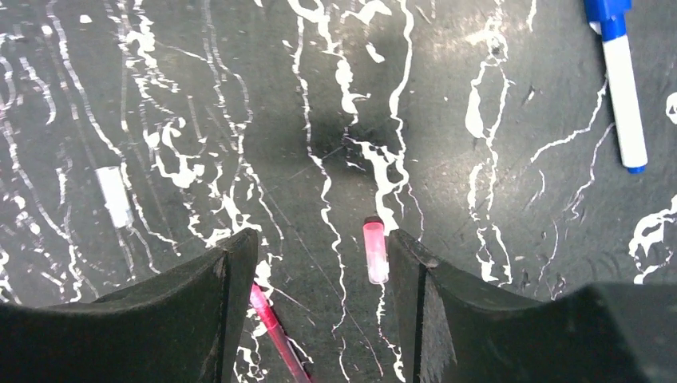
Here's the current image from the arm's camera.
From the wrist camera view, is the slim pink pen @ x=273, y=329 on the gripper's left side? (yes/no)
Yes.
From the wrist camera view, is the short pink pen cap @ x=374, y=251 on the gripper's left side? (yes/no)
No.
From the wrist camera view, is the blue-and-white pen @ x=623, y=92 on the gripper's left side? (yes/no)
No.
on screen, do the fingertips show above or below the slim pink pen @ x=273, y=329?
In the shot, the fingertips are above the slim pink pen @ x=273, y=329.
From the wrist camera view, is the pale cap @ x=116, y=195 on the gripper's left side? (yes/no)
Yes.
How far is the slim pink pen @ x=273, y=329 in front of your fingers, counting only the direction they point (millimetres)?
5 mm more.
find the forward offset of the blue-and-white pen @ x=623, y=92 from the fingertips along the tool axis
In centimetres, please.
I'd say 6.4 cm.
